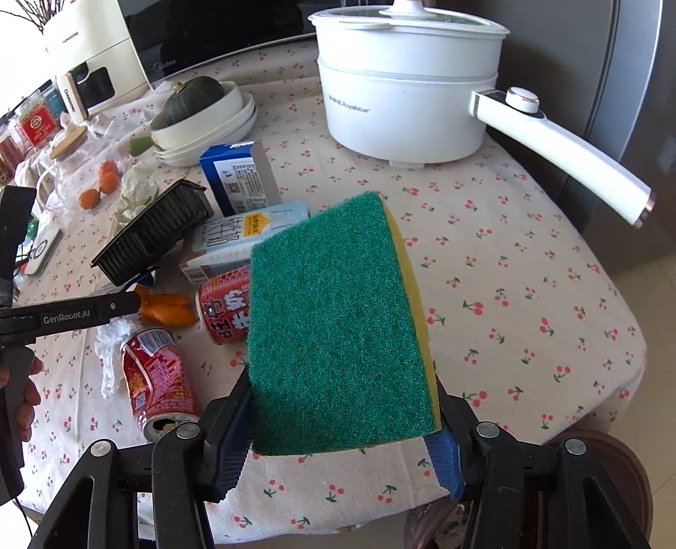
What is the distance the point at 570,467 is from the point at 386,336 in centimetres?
6.5

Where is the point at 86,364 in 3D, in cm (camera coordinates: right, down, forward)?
(-26.6, 8.5, 23.5)

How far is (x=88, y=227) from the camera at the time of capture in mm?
361

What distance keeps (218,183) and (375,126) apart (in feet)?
0.573

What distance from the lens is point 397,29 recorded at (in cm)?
19.6

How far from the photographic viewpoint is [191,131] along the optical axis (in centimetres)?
34.3

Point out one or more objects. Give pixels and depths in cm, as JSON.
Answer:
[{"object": "milk carton", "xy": [254, 232], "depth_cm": 24.3}, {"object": "white electric pot", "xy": [406, 89], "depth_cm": 25.1}, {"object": "blue carton", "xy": [241, 178], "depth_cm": 24.3}]

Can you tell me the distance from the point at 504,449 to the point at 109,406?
30.3cm

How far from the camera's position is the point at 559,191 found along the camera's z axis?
15.02 inches

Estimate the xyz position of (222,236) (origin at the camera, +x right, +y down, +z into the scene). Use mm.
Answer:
(-98, -40, 244)

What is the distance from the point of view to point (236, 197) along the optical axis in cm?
26.2

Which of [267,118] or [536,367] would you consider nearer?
[536,367]

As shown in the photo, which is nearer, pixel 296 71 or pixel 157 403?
pixel 157 403

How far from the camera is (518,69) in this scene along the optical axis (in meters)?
0.359

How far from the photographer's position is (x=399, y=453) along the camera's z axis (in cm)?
17.0

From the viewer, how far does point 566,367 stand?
0.185 meters

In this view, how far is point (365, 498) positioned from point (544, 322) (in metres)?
0.191

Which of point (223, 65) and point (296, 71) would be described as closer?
point (223, 65)
